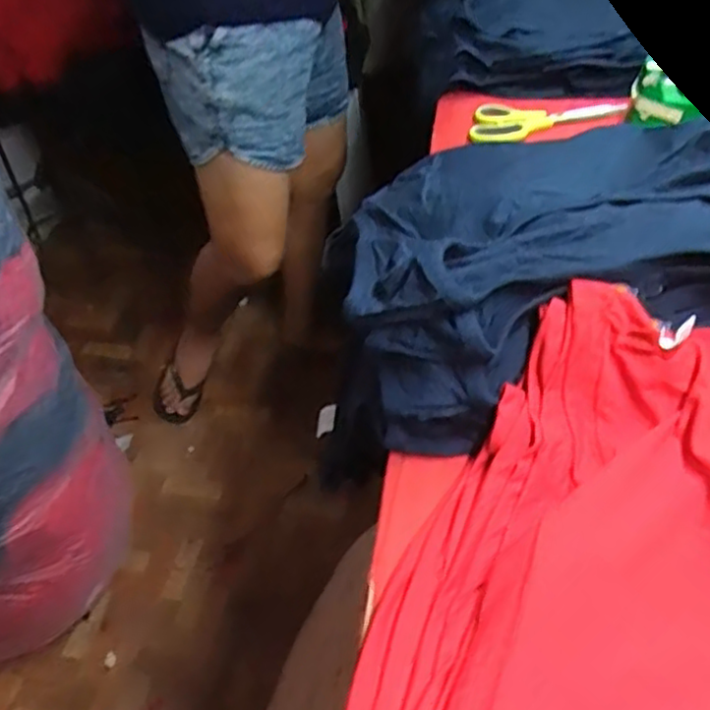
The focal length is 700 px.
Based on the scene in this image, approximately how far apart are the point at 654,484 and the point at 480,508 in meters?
0.109

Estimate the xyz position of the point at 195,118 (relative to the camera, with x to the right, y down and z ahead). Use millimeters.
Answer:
(-254, -376, 1119)

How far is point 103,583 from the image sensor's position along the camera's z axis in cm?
131.7

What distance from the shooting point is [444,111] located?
0.880 m

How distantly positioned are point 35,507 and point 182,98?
671mm

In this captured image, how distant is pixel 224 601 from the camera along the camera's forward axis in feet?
4.559

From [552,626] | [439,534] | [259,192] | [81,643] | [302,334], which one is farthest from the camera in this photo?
[302,334]

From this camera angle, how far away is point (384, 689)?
1.324ft

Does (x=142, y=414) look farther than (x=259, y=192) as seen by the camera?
Yes

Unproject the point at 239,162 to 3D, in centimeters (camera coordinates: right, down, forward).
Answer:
(-18.9, -31.4, 115.0)

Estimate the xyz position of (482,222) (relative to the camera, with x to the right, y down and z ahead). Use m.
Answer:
(0.108, -0.113, 0.598)

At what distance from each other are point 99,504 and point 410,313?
1015mm

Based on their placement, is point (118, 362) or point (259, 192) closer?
point (259, 192)

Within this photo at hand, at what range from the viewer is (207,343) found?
165.7 cm

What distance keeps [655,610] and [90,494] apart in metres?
1.091

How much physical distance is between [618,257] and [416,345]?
16.2cm

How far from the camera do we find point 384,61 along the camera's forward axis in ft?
5.248

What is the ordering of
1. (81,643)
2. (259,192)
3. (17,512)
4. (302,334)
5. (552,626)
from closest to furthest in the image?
(552,626) < (17,512) < (259,192) < (81,643) < (302,334)

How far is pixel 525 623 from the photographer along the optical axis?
387 millimetres

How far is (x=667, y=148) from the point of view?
25.45 inches

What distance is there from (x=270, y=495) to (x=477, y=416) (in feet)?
3.551

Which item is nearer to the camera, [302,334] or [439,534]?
[439,534]

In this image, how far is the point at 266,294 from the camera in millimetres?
2072
